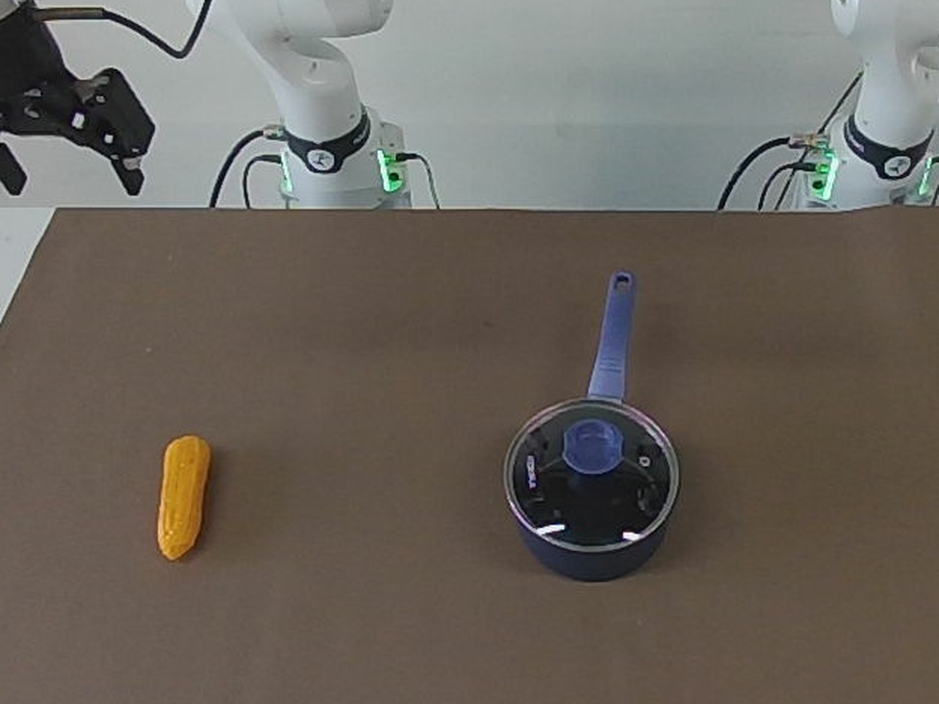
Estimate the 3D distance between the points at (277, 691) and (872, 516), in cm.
61.8
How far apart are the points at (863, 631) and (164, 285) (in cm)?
91.3
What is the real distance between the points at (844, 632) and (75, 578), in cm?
76.5
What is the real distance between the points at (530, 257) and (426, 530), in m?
0.401
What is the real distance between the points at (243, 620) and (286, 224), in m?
0.548
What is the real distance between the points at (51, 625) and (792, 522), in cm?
74.3
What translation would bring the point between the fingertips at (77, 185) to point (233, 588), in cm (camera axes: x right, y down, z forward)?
4.7, 36.1, 19.7
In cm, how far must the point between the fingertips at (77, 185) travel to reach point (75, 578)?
42.1
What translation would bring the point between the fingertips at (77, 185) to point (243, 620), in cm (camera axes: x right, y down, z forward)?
6.3, 38.7, 17.9
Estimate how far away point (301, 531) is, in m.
0.959
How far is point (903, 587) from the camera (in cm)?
92.9
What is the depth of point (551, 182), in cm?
205.0
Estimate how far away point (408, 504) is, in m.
0.979
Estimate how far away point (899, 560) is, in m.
0.948
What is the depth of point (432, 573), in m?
0.930
